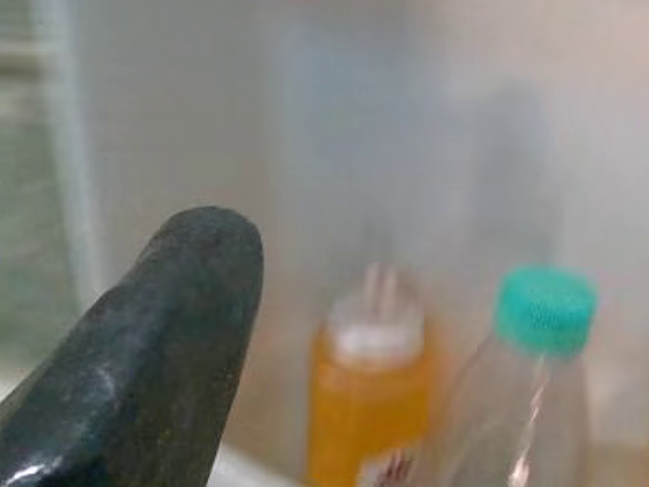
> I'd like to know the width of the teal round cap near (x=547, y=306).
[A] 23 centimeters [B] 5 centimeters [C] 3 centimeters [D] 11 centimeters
[C]
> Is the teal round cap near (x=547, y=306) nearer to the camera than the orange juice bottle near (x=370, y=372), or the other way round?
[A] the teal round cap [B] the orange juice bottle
[A]
